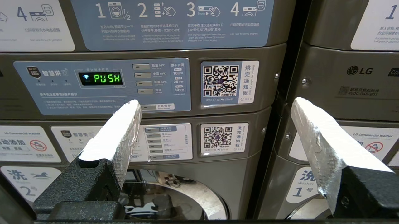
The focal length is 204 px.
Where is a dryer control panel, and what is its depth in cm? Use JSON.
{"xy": [103, 84], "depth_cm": 34.9}
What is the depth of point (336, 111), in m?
0.38
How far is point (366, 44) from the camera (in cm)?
30.5
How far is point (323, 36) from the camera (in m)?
0.32
